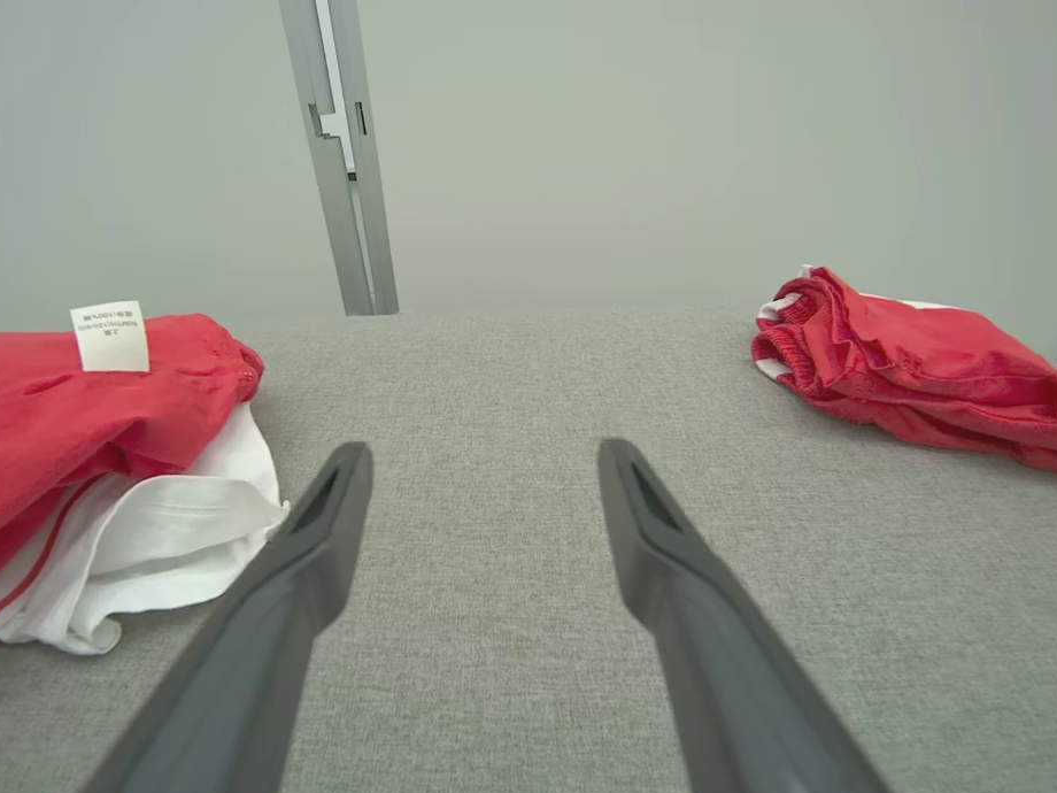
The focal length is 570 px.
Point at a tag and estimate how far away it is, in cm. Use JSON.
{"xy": [109, 325], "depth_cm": 23.6}
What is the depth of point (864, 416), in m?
0.282
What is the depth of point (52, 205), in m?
0.753
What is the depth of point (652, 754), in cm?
17.4
